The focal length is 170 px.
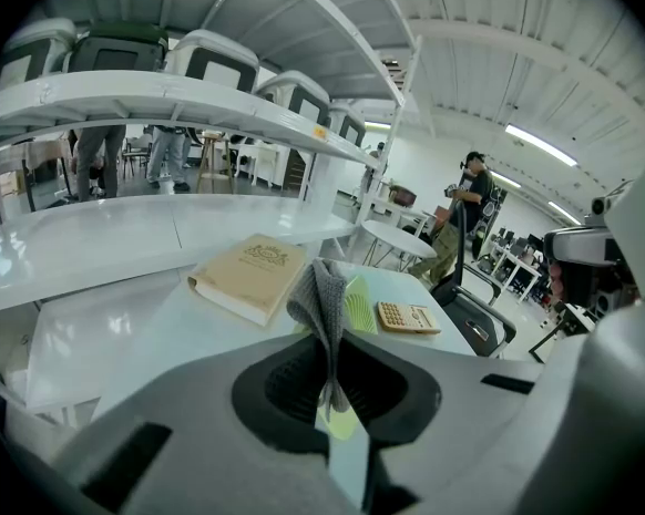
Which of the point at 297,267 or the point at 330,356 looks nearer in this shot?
the point at 330,356

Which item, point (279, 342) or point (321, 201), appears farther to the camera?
point (321, 201)

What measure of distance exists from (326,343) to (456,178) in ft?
16.268

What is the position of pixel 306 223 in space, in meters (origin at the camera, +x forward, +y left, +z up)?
(0.836, 0.082, 0.175)

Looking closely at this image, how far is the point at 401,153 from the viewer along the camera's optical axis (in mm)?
3757

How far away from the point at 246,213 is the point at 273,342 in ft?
2.501

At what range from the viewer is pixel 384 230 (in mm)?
966

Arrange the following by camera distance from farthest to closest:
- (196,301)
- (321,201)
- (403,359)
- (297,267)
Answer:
(321,201) → (297,267) → (196,301) → (403,359)

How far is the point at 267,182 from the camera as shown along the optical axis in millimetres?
3524

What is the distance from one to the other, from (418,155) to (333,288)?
198.11 inches

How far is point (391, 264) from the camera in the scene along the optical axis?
93.35 inches

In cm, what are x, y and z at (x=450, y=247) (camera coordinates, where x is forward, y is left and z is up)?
(156.1, -140.3, 9.2)

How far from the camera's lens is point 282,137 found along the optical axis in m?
0.725

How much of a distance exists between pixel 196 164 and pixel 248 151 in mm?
1501

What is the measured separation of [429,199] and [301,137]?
437.8 centimetres

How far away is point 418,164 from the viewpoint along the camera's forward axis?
361.2cm

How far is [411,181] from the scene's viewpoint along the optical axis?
383.1 centimetres

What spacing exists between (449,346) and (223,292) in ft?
1.494

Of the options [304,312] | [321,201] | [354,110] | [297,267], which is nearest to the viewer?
[304,312]

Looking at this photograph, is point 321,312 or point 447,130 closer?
point 321,312

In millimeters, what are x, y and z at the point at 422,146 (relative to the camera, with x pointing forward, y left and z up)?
(3417, -2616, 2869)

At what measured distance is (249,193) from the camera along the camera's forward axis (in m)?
2.686

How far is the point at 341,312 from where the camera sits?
0.289 ft
